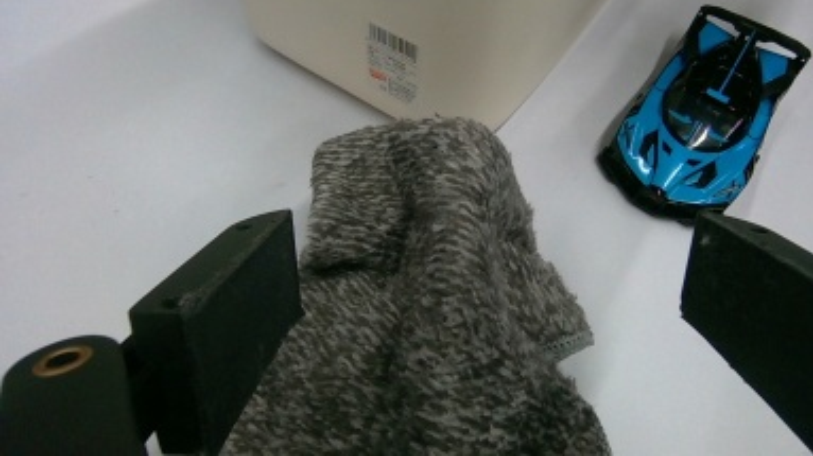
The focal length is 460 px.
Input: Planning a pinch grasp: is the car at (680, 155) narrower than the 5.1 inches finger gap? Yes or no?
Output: yes
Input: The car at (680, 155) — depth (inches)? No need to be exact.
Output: 9 inches
